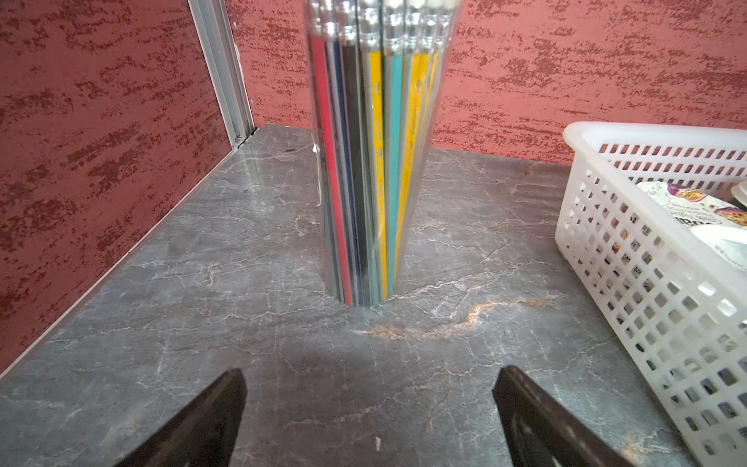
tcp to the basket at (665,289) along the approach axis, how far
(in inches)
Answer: Around 2.7in
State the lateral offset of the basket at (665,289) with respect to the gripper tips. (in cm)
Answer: Right 18.5cm
